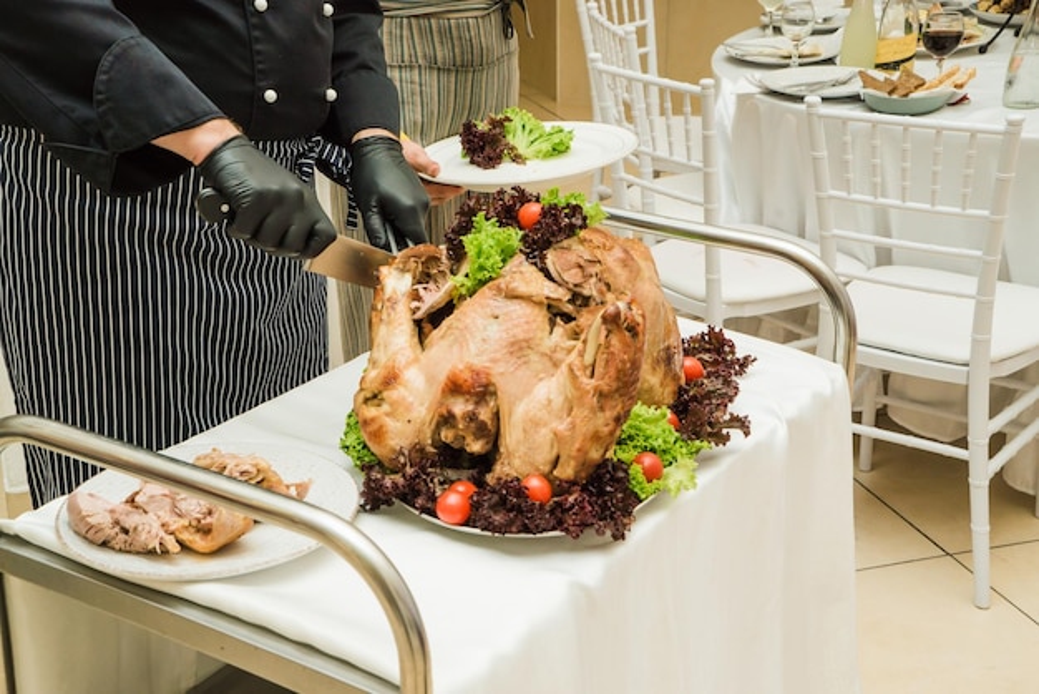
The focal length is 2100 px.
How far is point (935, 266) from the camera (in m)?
4.218
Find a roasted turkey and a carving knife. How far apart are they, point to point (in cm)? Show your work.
Roasted turkey: pixel (520, 357), depth ≈ 226.4 cm
Carving knife: pixel (329, 259), depth ≈ 248.4 cm
Difference across the image ≈ 25.3 cm
Depth difference = 248.4 − 226.4 = 22.0 cm
Distance = √(difference across the image² + depth difference²) = √(25.3² + 22.0²) = 33.5 cm
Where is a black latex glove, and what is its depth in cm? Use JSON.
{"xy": [268, 201], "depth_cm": 238.7}
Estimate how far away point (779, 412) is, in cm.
255.6
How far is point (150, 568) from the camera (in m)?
2.168
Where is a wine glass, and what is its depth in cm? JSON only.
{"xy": [941, 34], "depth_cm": 448.0}
